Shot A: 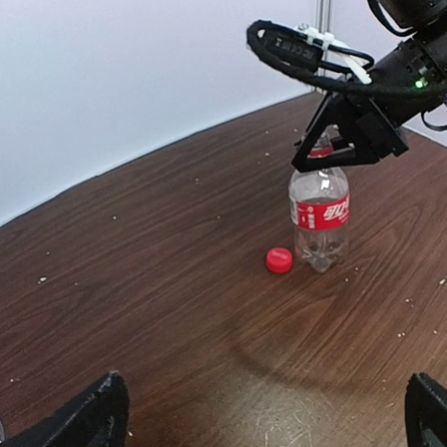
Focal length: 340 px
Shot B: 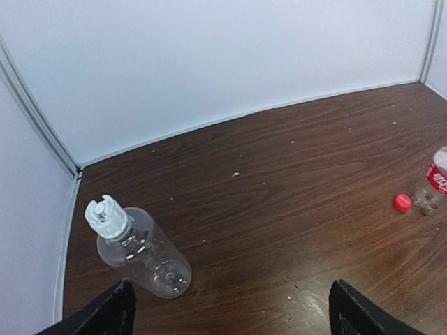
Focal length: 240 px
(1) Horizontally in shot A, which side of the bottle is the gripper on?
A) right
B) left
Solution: B)
